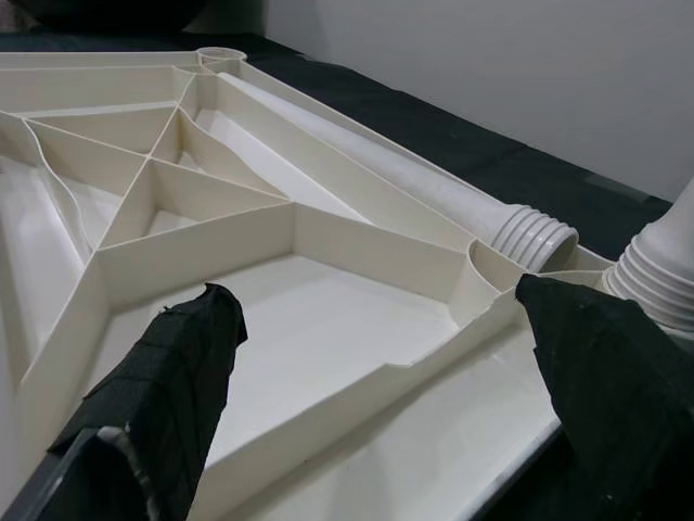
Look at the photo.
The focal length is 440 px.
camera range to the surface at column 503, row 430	164 mm
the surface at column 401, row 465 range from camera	149 mm
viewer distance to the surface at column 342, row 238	252 mm
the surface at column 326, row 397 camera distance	143 mm
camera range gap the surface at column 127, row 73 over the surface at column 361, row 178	87 mm
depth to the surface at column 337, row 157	321 mm
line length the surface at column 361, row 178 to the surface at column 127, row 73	252 mm
